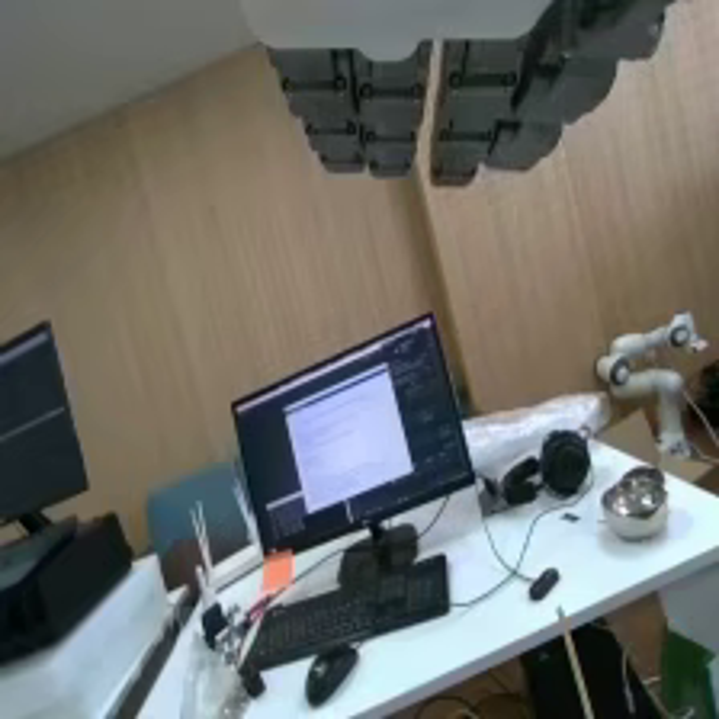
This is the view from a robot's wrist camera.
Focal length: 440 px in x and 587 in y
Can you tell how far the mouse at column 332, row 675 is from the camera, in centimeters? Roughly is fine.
The camera is 76 centimeters from the mouse at column 332, row 675.
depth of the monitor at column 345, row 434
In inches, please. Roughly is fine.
Estimated at 42 inches.
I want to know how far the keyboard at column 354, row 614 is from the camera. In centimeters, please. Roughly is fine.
Estimated at 90 centimeters.
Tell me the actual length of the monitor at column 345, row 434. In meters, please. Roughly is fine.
Somewhere around 0.54 meters.
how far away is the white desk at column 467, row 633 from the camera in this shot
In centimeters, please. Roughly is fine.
About 75 centimeters.
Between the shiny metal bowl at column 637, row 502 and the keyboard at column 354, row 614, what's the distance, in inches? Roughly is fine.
They're about 22 inches apart.
